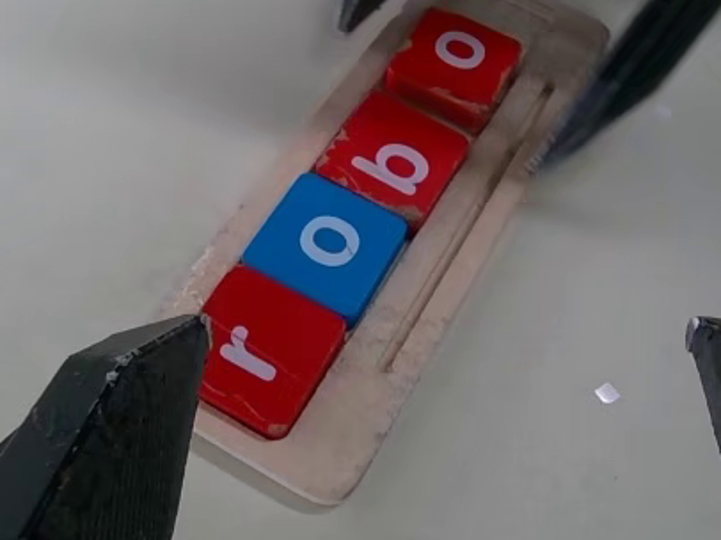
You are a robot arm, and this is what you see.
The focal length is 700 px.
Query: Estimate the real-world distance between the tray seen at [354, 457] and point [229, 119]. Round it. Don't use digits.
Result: ten centimetres
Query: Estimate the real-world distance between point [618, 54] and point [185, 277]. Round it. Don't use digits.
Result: twelve centimetres
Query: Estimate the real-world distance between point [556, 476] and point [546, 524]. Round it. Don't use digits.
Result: one centimetre
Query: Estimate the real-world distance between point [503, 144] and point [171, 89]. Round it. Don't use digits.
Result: nine centimetres
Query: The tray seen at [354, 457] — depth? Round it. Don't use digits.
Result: fifteen centimetres
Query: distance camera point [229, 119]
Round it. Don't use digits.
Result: twenty centimetres
